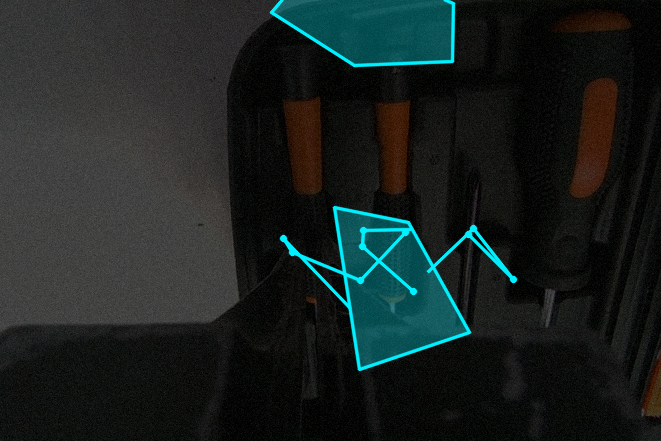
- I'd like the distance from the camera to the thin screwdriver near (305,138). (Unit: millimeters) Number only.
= 133
